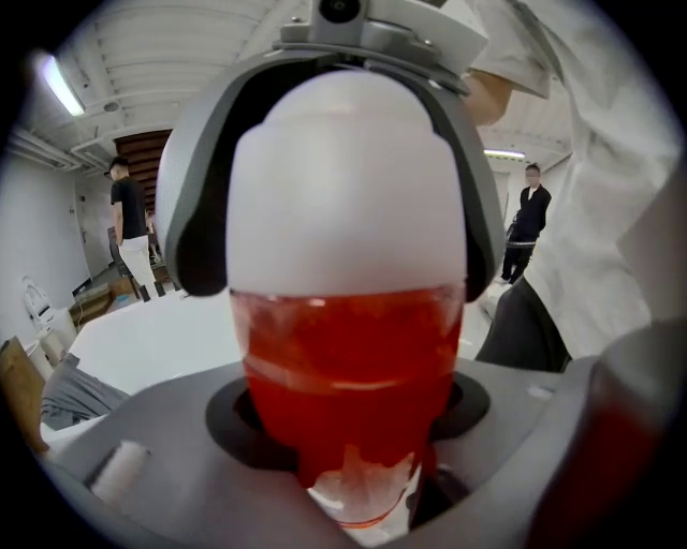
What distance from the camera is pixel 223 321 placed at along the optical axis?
0.768 meters

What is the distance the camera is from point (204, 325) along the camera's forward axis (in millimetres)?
690

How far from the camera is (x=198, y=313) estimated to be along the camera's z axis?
2.204 ft
